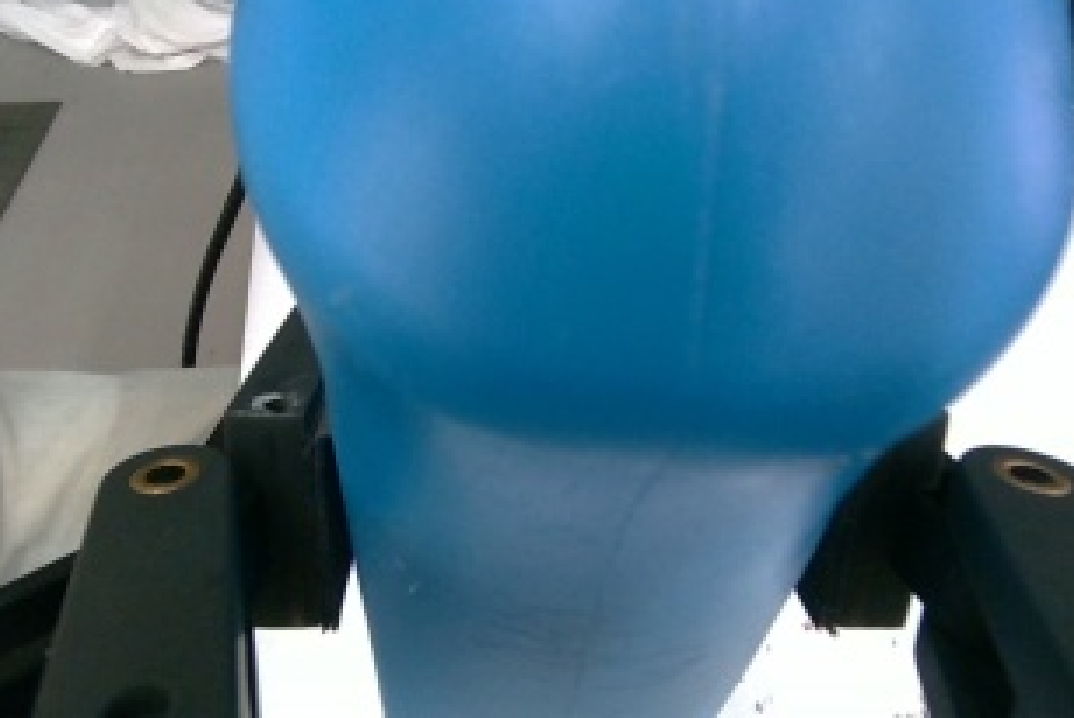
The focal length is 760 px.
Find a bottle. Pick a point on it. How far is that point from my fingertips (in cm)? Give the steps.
Where the fingertips would meet: at (538, 340), depth ~ 11.2 cm
Bottle: at (648, 229), depth ~ 4.3 cm
Forward = object depth - fingertip depth = 4.3 - 11.2 = -6.9 cm
Right of the fingertips ~ 0.1 cm
Down from the fingertips ~ -1.0 cm
Straight-line distance = sqrt(forward**2 + right**2 + down**2) = sqrt((-6.9)**2 + 0.1**2 + (-1.0)**2) = 7.0 cm
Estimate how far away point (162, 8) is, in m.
1.888
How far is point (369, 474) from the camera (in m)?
0.063
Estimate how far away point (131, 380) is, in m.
0.529
